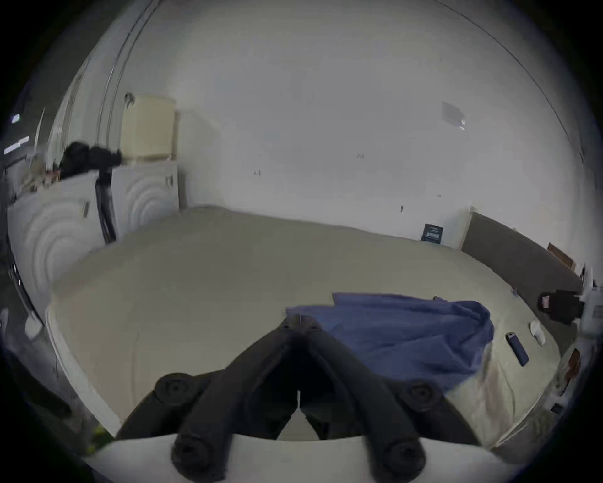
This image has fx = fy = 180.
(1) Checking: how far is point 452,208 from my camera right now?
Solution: Estimated at 1.004 metres.
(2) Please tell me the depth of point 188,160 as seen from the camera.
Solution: Roughly 1.120 metres from the viewpoint.
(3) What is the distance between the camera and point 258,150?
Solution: About 1.050 metres.
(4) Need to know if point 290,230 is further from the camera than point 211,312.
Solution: yes
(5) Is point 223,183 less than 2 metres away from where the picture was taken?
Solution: yes
